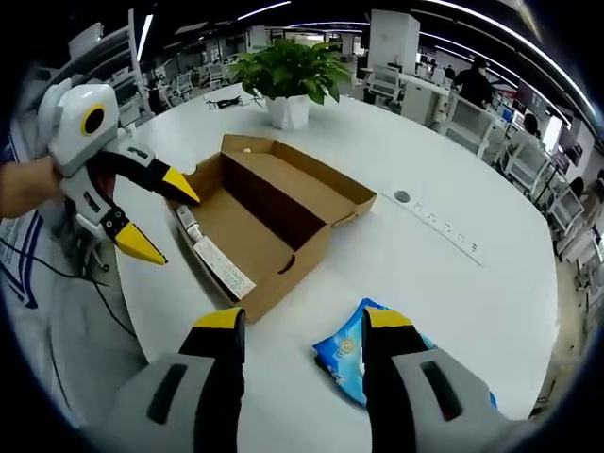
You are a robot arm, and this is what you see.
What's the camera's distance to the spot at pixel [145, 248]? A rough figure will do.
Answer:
The spot at pixel [145, 248] sits about 0.12 meters away.
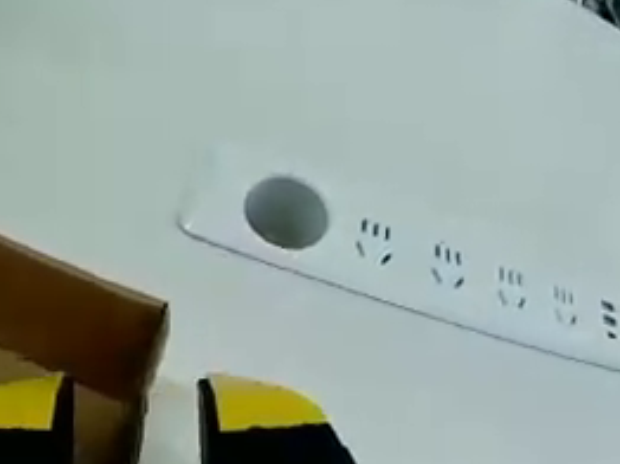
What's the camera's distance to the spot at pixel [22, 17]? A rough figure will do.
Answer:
The spot at pixel [22, 17] sits about 0.26 meters away.
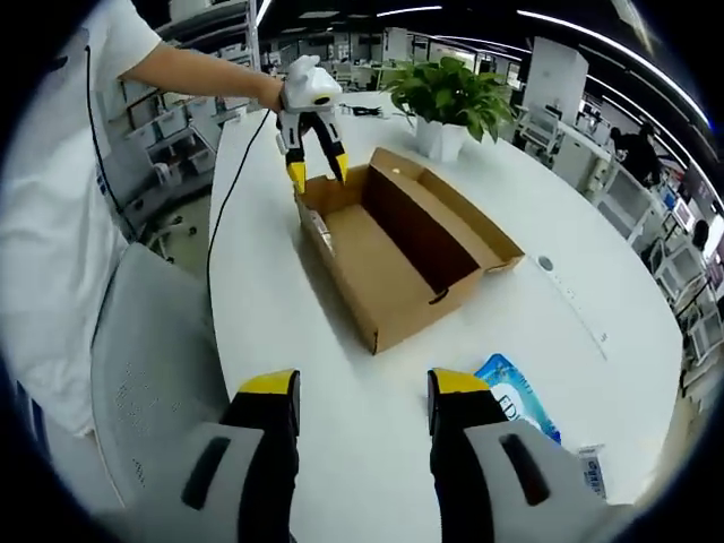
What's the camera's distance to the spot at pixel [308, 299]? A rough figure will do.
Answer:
The spot at pixel [308, 299] sits about 0.35 meters away.
